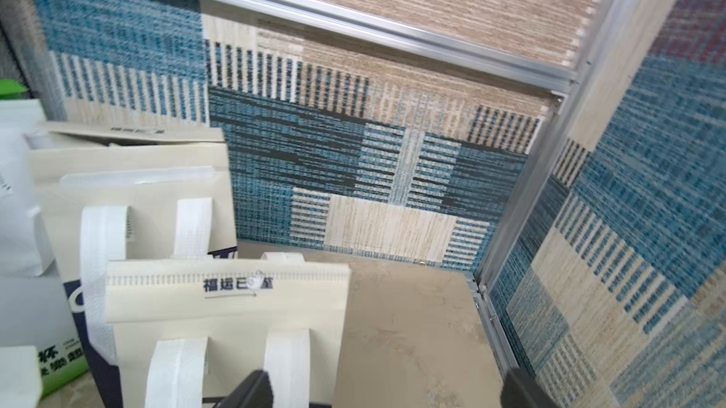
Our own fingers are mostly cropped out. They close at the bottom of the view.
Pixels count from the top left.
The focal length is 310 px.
**Distance from the end of the fingers to the bag near column 235, row 314, please. In centimeters, please. Number only.**
12.1

